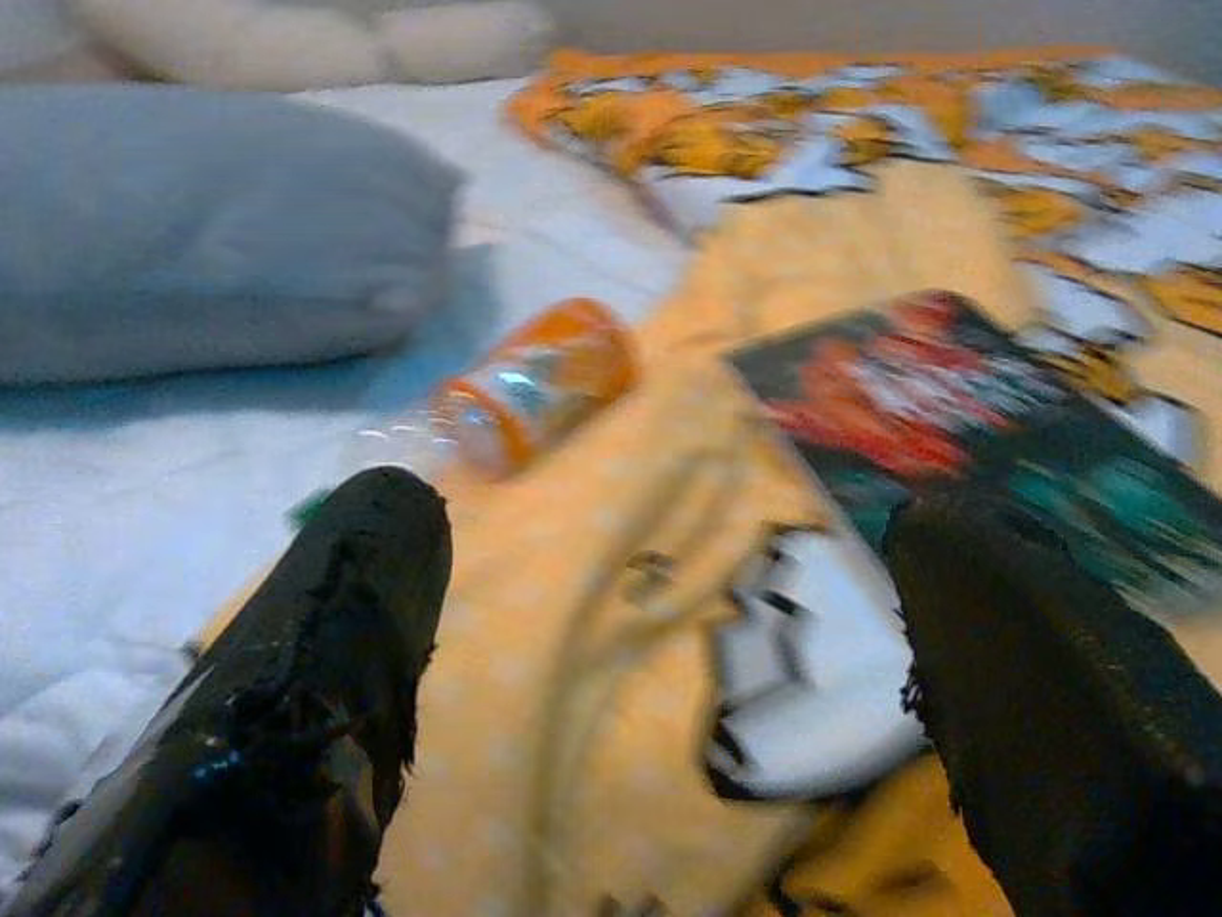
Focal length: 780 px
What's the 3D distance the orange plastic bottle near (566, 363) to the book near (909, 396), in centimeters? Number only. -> 16.2
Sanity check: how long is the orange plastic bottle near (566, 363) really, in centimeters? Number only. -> 10.2
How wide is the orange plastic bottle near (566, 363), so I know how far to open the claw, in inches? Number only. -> 2.1
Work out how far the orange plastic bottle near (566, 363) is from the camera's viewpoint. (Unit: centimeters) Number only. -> 37.3
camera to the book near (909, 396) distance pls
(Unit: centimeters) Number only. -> 36.3
